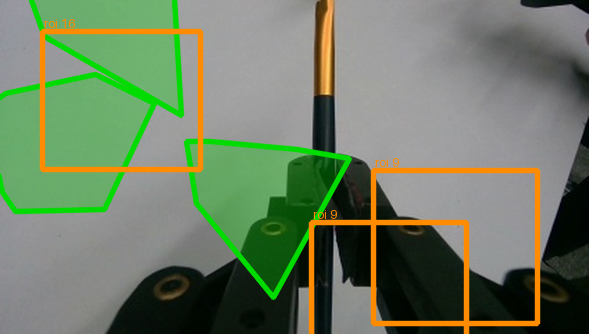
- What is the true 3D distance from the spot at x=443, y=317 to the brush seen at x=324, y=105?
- 73mm
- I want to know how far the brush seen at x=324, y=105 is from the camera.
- 103mm
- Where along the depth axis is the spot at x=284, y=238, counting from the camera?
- 68mm
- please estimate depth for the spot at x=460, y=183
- 216mm
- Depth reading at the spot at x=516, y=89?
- 279mm
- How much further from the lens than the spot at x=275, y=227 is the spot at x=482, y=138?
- 167mm
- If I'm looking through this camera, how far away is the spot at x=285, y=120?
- 211mm
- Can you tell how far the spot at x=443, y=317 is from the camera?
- 48mm
